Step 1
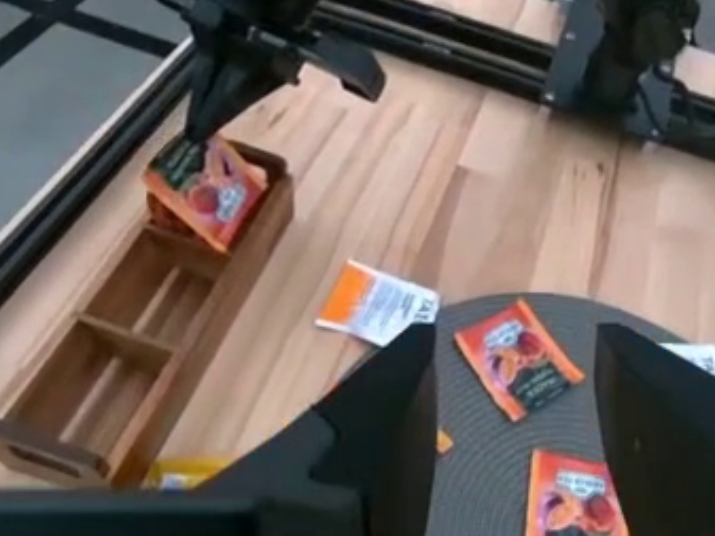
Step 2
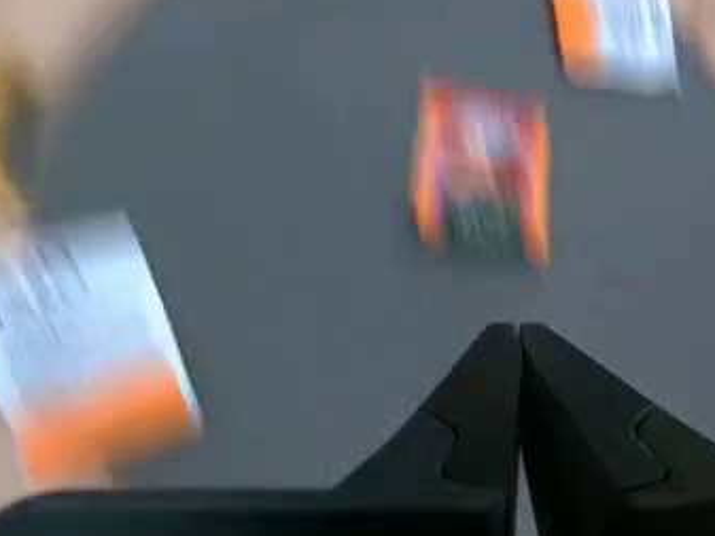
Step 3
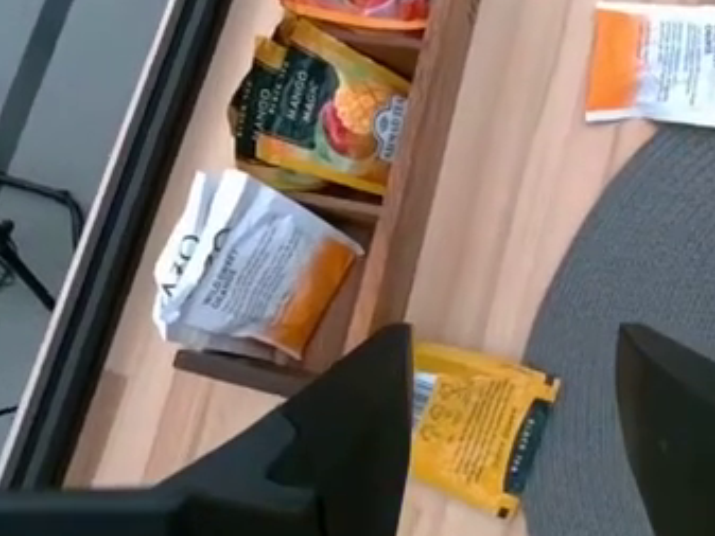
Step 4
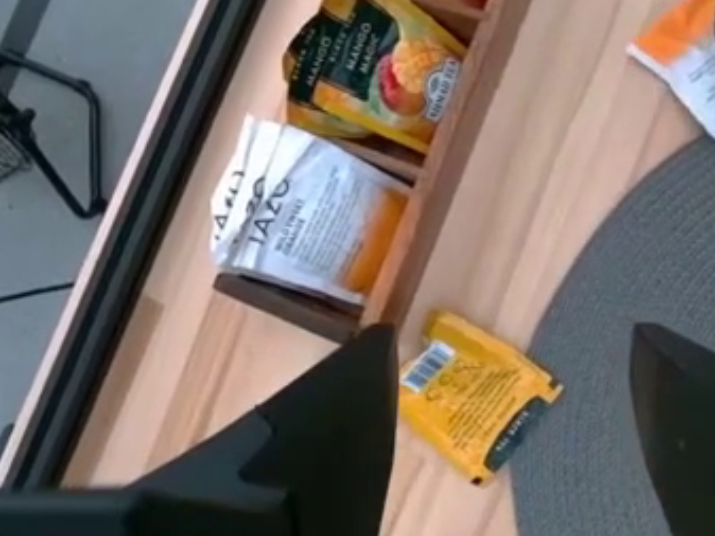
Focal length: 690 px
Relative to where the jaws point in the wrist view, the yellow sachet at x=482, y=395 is 12.7 cm down.
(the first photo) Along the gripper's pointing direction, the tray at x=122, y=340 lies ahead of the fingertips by 27.7 cm.
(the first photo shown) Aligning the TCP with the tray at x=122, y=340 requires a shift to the left.
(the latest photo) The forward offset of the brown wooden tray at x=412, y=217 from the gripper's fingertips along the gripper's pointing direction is 19.0 cm.
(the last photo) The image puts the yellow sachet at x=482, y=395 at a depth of 32.9 cm.
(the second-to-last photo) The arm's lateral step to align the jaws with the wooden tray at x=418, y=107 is 2.7 cm left.
